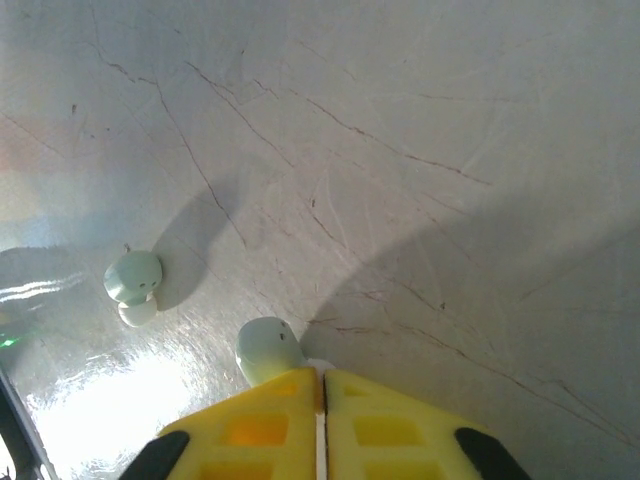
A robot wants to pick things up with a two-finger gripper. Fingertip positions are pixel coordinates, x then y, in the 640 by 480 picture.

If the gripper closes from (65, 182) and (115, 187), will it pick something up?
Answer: No

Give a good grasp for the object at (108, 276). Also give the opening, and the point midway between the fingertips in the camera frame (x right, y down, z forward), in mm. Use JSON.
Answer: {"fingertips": [[123, 233], [165, 346]], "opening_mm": 42, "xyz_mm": [-59, 16, 135]}

